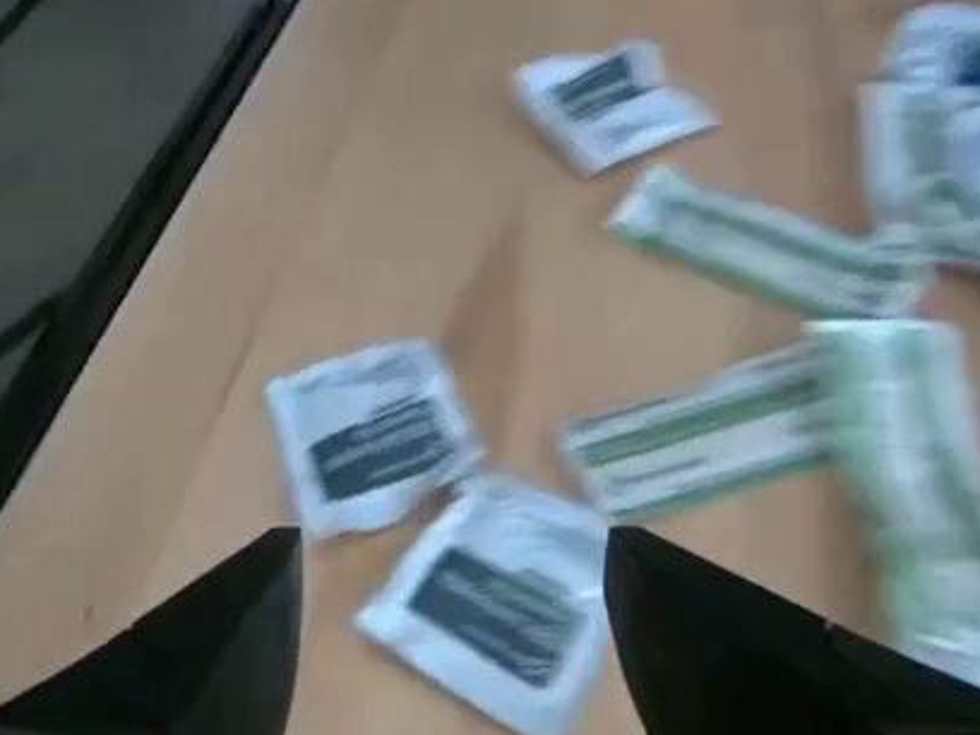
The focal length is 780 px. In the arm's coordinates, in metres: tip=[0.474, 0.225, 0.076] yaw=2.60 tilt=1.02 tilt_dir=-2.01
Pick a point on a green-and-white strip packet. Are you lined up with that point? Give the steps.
Green-and-white strip packet: pixel (834, 275)
Going straight down, the gripper lands at: (497, 718)
Gap right in the image: about 0.108 m
Gap up in the image: about 0.120 m
Image right, in the arm's axes = (cos(yaw), sin(yaw)) = (cos(2.60), sin(2.60)) = (-0.857, 0.516)
Image up, in the arm's axes = (-sin(yaw), cos(yaw)) = (-0.516, -0.857)
Move = gap right * image right + gap up * image up = 0.108 * (-0.857, 0.516) + 0.120 * (-0.516, -0.857) = (-0.154, -0.047) m
New position = tip + move = (0.474, 0.225) + (-0.154, -0.047) = (0.320, 0.178) m
Distance to move = sqrt((-0.154)^2 + (-0.047)^2) = 0.161 m
Lined up (within 0.02 m)? 0.161 >= 0.02, so no
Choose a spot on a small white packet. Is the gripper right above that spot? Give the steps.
Small white packet: pixel (486, 611)
Going straight down, the gripper lands at: (497, 718)
Gap right in the image: about -0.001 m
Gap up in the image: about 0.024 m
Image right, in the arm's axes = (cos(yaw), sin(yaw)) = (cos(2.60), sin(2.60)) = (-0.857, 0.516)
Image up, in the arm's axes = (-sin(yaw), cos(yaw)) = (-0.516, -0.857)
Move = gap right * image right + gap up * image up = -0.001 * (-0.857, 0.516) + 0.024 * (-0.516, -0.857) = (-0.012, -0.021) m
New position = tip + move = (0.474, 0.225) + (-0.012, -0.021) = (0.462, 0.204) m
Distance to move = sqrt((-0.012)^2 + (-0.021)^2) = 0.024 m
Lined up (within 0.02 m)? 0.024 >= 0.02, so no
